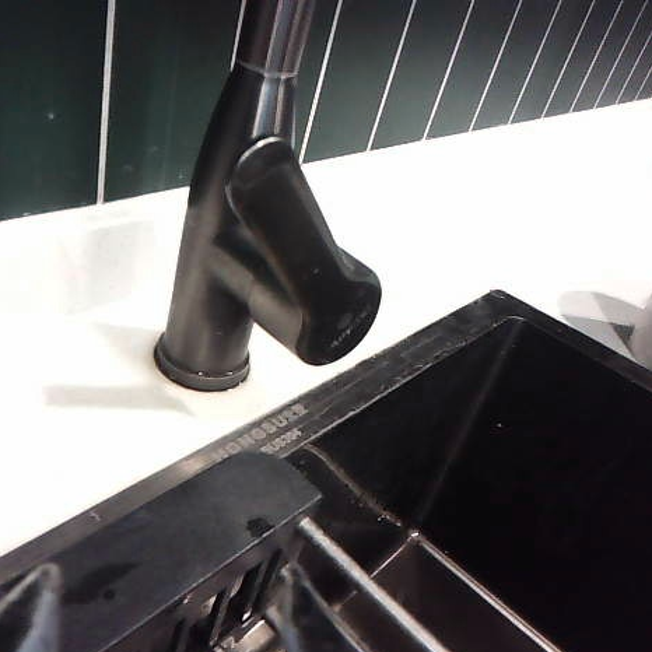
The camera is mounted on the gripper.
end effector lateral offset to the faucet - 3.1 centimetres right
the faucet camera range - 20.7 centimetres
